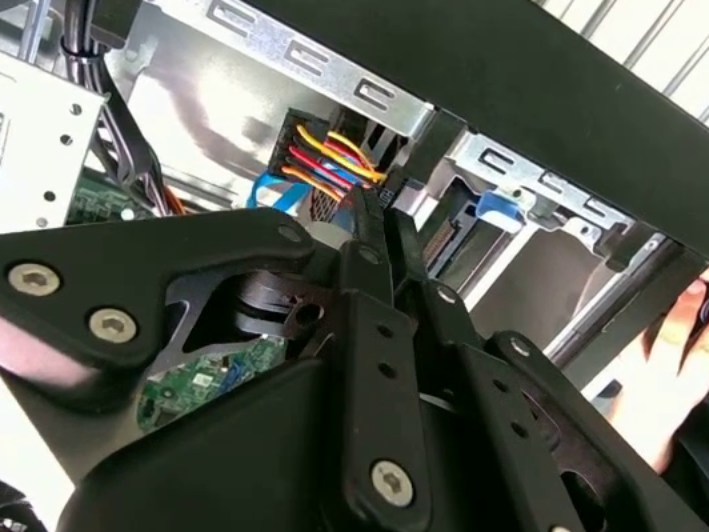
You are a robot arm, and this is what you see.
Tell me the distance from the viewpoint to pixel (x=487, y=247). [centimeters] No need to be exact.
Looks like 21 centimeters.

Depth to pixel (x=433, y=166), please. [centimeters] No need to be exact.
Roughly 17 centimeters.

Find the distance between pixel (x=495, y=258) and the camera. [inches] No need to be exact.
Roughly 8 inches.

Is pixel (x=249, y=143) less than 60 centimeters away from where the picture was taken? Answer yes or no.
yes

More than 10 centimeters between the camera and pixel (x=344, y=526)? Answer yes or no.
no

